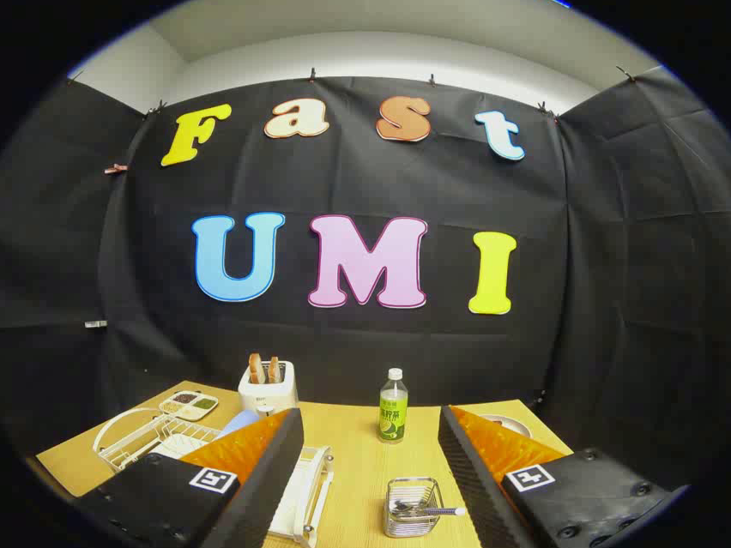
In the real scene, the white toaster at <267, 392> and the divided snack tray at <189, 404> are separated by 34 centimeters, point to point.
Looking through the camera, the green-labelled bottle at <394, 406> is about 51 centimeters away.
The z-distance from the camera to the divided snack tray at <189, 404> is 58 centimeters.
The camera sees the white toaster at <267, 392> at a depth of 49 centimeters.
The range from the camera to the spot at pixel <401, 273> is 81 centimeters.
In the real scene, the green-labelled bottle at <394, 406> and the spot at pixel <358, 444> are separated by 15 centimeters, point to point.
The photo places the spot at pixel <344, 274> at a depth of 80 centimeters.
